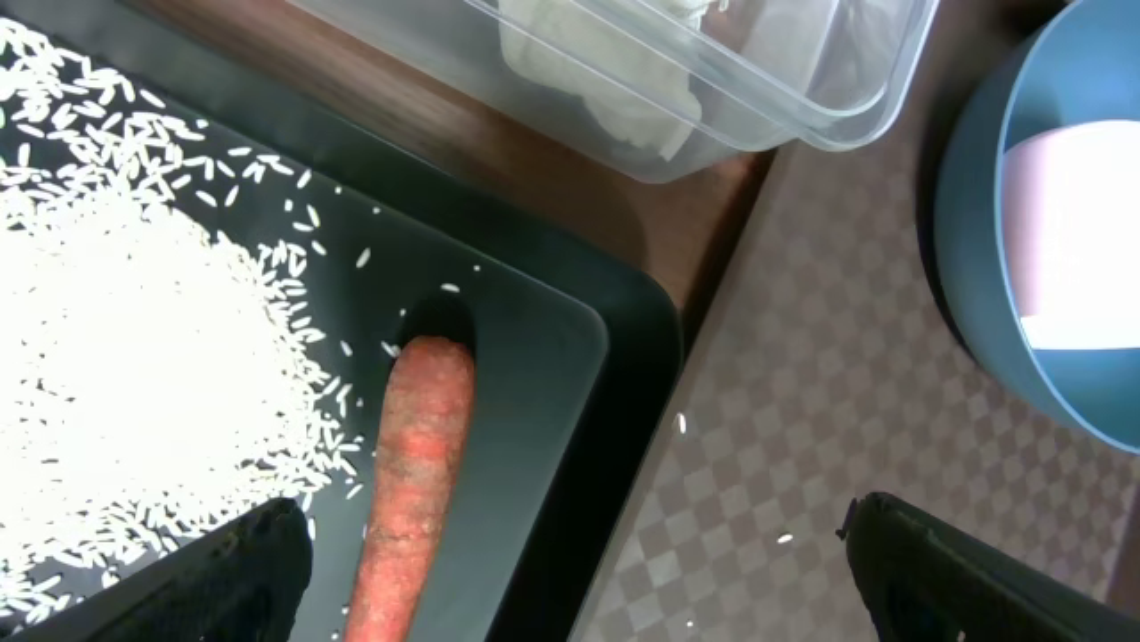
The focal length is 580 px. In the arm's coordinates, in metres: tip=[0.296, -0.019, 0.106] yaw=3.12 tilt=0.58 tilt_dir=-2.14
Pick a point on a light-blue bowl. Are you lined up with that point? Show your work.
Light-blue bowl: pixel (1066, 82)
Going straight down, the gripper lands at: (474, 436)
Offset right in the image ≈ 0.288 m
Offset up in the image ≈ 0.160 m
Image right, in the arm's axes = (cos(yaw), sin(yaw)) = (cos(3.12), sin(3.12)) = (-1.000, 0.022)
Image up, in the arm's axes = (-sin(yaw), cos(yaw)) = (-0.022, -1.000)
Move = offset right × image right + offset up × image up = 0.288 × (-1.000, 0.022) + 0.160 × (-0.022, -1.000) = (-0.292, -0.154) m
New position = tip + move = (0.296, -0.019) + (-0.292, -0.154) = (0.004, -0.173) m
Length of the move = √((-0.292)² + (-0.154)²) = 0.330 m
Lined up (within 0.02 m)? 0.330 ≥ 0.02, so no
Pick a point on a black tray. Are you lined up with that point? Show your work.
Black tray: pixel (572, 314)
Going straight down, the gripper lands at: (474, 436)
Offset right in the image ≈ 0.038 m
Offset up in the image ≈ 0.040 m
Image right, in the arm's axes = (cos(yaw), sin(yaw)) = (cos(3.12), sin(3.12)) = (-1.000, 0.022)
Image up, in the arm's axes = (-sin(yaw), cos(yaw)) = (-0.022, -1.000)
Move = offset right × image right + offset up × image up = 0.038 × (-1.000, 0.022) + 0.040 × (-0.022, -1.000) = (-0.039, -0.039) m
New position = tip + move = (0.296, -0.019) + (-0.039, -0.039) = (0.257, -0.058) m
Length of the move = √((-0.039)² + (-0.039)²) = 0.055 m
Lined up (within 0.02 m)? 0.055 ≥ 0.02, so no
